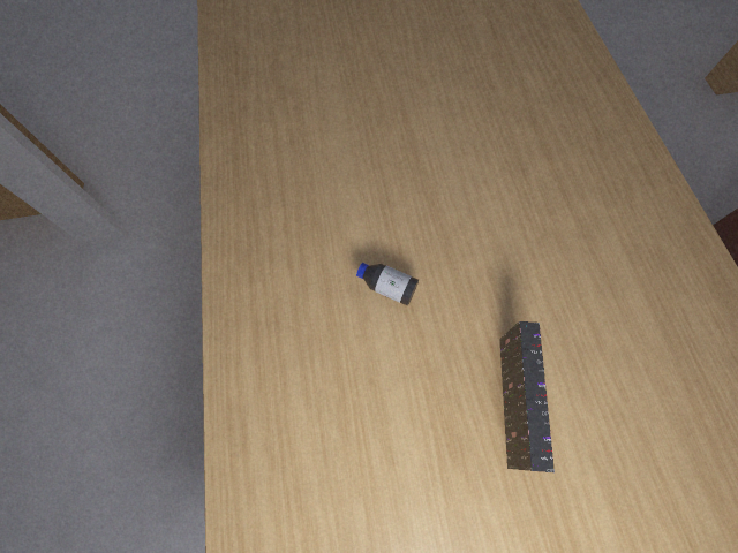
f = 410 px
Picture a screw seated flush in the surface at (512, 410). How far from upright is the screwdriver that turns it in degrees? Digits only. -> 90
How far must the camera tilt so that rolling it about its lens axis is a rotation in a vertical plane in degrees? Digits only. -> 66
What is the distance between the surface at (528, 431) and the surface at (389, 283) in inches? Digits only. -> 13.0
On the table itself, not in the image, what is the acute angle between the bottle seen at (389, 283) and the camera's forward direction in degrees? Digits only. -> 63
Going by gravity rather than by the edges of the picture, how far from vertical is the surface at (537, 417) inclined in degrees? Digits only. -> 90
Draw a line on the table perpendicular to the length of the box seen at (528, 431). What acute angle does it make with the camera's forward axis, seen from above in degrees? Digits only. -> 86
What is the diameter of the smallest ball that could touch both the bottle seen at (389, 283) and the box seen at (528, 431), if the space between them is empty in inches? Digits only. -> 7.1
